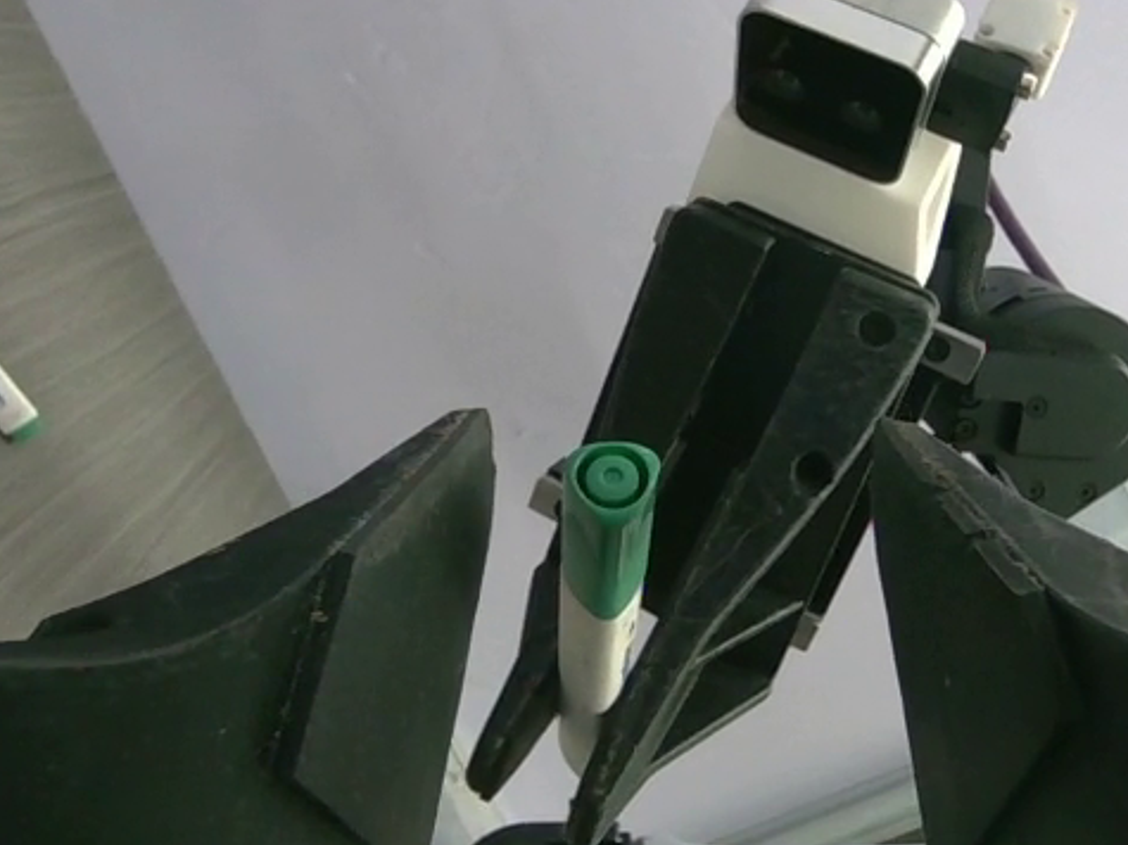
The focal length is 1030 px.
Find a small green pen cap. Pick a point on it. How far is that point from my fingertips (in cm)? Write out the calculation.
Where the fingertips would meet: at (678, 445), depth: about 14.9 cm
Small green pen cap: at (616, 468), depth: about 13.0 cm
Forward = object depth - fingertip depth = 13.0 - 14.9 = -1.9 cm
Right of the fingertips: about -0.8 cm
Down from the fingertips: about 0.1 cm
Distance = sqrt(forward^2 + right^2 + down^2) = sqrt((-1.9)^2 + (-0.8)^2 + 0.1^2) = 2.1 cm
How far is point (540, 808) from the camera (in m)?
0.709
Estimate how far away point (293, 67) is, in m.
0.576
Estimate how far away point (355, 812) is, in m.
0.087
